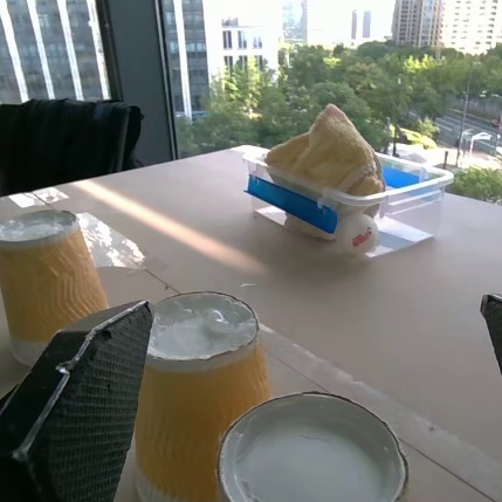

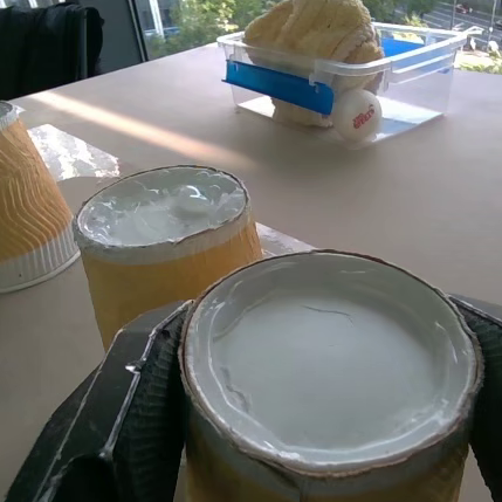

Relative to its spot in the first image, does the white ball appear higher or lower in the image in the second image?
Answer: Higher.
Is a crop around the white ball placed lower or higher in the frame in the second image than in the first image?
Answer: Higher.
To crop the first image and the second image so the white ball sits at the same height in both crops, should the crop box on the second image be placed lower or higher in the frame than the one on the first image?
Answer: Higher.
